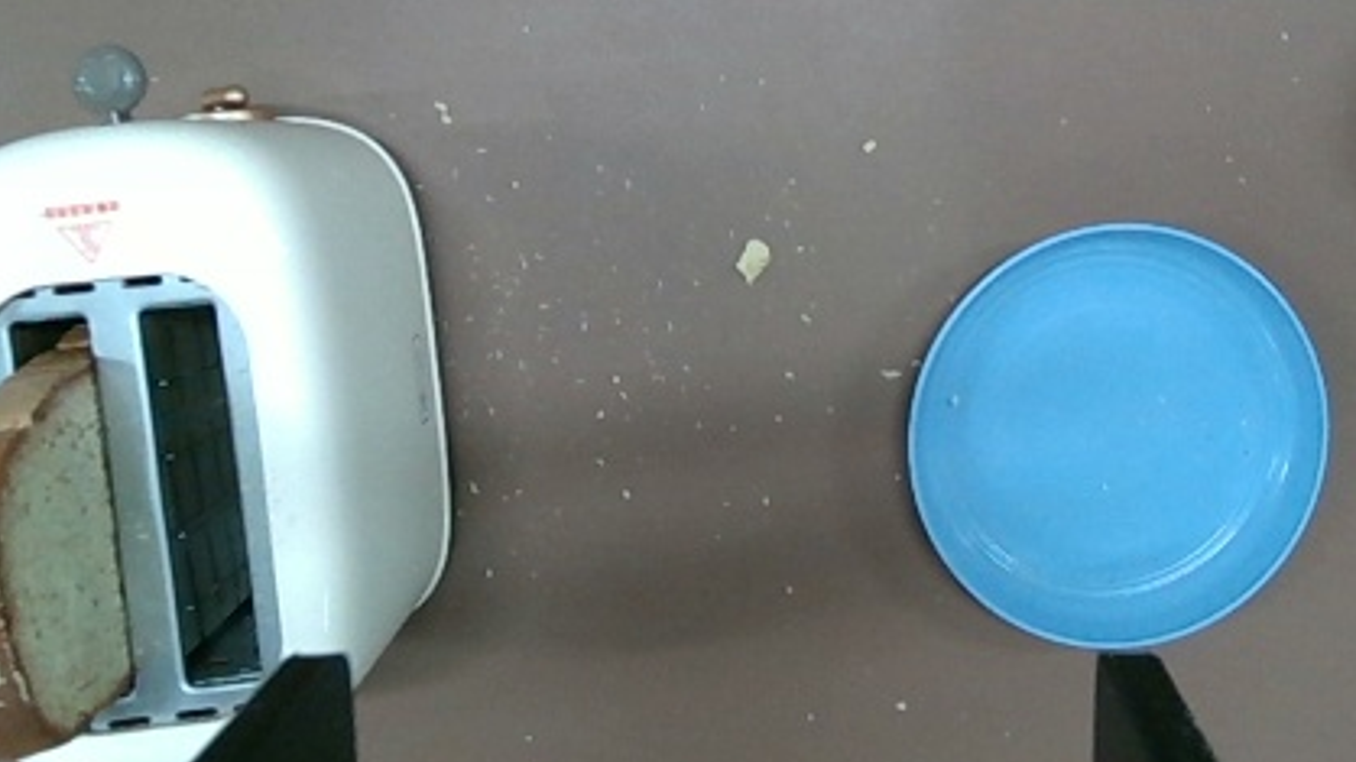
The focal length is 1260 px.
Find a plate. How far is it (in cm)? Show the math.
Position in the image: (1117, 432)
Opposite edges: (967, 587), (1270, 285)
Size in the image = √((1270 - 967)² + (587 - 285)²) = 428 px
True size ≈ 19.7 cm
Depth = focal length × true size / size in the image = 1260 × 19.7 / 428 = 58.0 cm
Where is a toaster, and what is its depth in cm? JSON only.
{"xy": [231, 248], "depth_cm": 40.9}
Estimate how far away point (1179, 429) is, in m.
0.594
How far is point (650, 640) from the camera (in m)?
0.587
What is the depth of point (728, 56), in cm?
57.8
